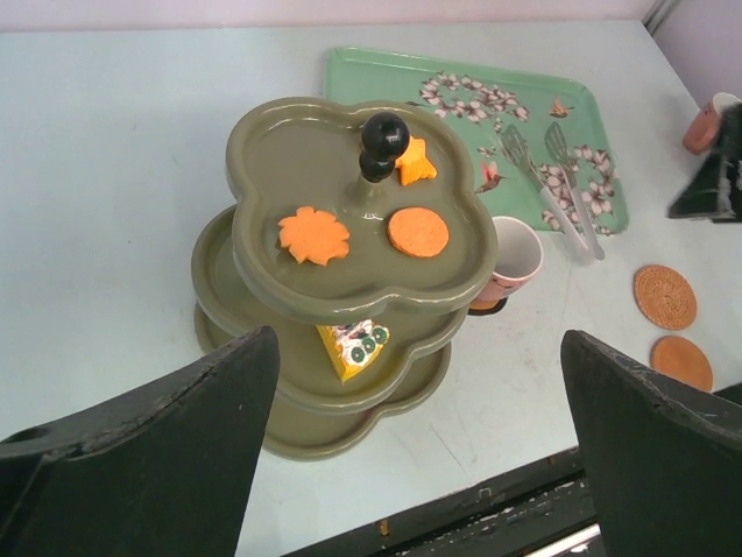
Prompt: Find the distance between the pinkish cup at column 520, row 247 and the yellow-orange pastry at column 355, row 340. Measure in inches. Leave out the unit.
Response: 10.2

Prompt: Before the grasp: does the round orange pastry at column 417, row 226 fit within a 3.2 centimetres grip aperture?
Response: No

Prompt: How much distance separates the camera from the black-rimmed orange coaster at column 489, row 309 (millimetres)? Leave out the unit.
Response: 635

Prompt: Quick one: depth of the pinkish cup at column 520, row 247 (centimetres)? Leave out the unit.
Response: 57.5

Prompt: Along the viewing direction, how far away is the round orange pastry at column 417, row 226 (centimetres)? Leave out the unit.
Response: 35.5

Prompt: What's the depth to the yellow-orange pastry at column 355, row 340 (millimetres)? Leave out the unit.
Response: 391

